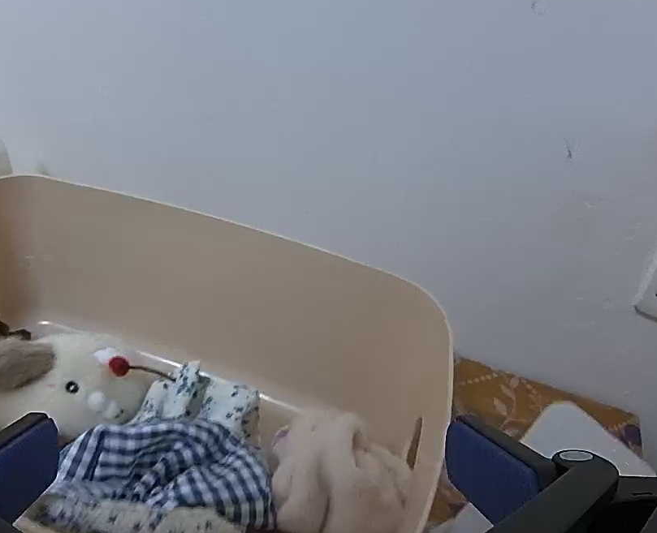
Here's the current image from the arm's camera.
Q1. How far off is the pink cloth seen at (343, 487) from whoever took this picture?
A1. 0.193 meters from the camera.

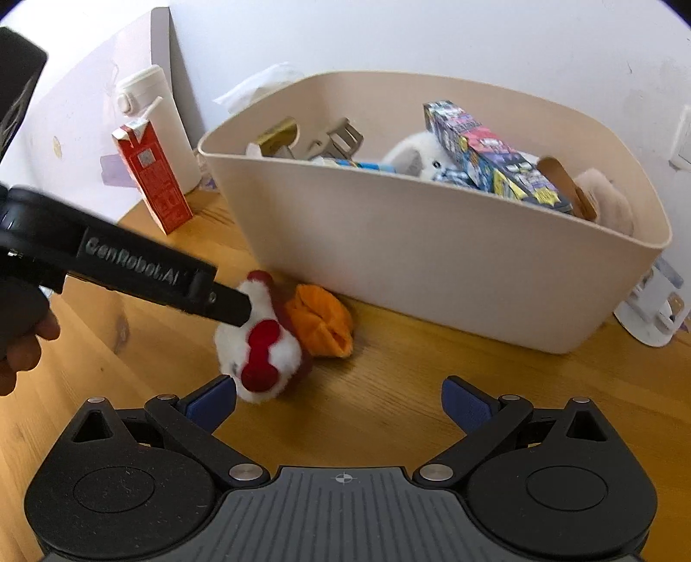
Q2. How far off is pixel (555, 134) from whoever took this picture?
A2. 0.176 meters from the camera.

